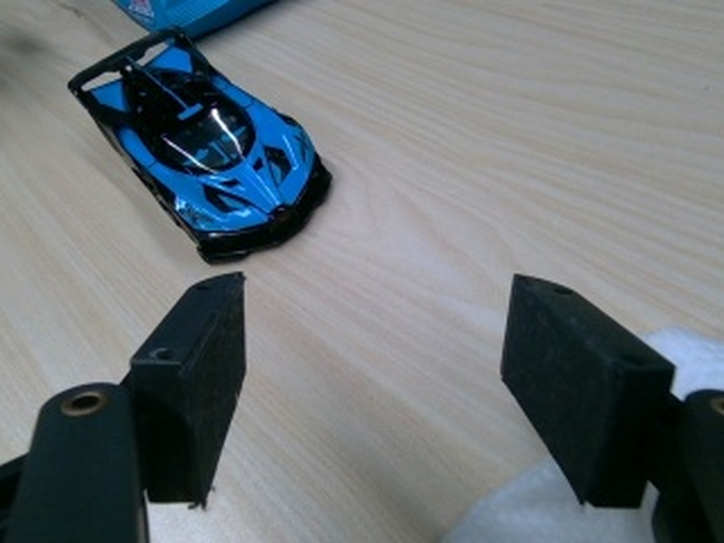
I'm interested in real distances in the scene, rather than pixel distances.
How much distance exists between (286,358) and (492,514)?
0.080 m

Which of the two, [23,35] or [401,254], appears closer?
[401,254]

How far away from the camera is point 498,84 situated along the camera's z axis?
24.9 cm

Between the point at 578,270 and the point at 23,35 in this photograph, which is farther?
the point at 23,35

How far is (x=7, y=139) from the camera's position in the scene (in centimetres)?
27.7

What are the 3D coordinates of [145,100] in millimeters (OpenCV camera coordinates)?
(-104, -83, 230)

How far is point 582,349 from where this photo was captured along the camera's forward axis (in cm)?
7.6

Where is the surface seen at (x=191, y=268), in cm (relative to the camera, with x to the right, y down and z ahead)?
(-7.2, -0.1, 20.2)

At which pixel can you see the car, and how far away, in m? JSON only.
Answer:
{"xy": [204, 141], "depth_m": 0.213}

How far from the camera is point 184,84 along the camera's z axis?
23.3 cm

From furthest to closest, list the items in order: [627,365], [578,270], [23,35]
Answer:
[23,35], [578,270], [627,365]

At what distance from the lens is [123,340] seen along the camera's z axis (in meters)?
0.185

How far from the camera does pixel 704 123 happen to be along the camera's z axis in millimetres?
217

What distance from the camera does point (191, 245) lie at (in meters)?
0.210

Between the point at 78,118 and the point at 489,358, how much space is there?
269 millimetres

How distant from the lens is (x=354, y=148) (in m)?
0.234

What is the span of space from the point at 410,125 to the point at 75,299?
0.560ft

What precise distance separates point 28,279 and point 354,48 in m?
0.211
